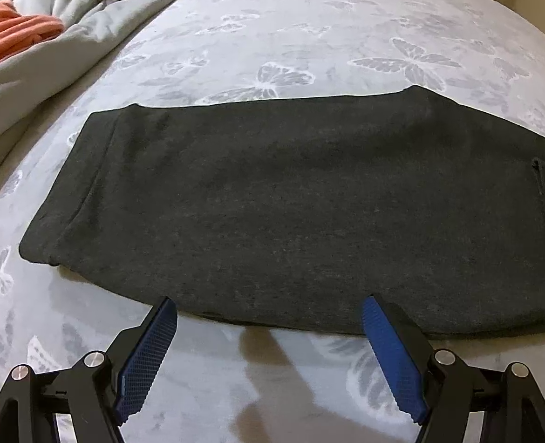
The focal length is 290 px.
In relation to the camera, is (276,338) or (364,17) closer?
(276,338)

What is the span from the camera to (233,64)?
32.3cm

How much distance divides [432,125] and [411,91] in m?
0.052

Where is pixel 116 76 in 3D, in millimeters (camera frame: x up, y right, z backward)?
(230, -246, -366)

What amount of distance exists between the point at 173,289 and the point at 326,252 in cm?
8.7

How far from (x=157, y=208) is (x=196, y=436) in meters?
0.141

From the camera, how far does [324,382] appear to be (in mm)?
131

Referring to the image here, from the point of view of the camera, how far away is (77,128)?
29.5cm

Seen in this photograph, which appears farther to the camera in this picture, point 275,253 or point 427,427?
point 275,253

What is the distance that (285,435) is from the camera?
0.117m

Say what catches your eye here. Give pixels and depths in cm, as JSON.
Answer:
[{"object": "bed", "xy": [316, 28], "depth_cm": 37.4}]

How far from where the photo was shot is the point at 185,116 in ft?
0.719

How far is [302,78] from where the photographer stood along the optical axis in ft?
0.934

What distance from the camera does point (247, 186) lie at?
18.1cm

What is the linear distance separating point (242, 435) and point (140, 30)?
723 millimetres

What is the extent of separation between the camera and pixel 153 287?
152 millimetres

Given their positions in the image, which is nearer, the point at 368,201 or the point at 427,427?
the point at 427,427

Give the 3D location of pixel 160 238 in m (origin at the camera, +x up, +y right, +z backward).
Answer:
(-0.010, -0.068, -0.167)
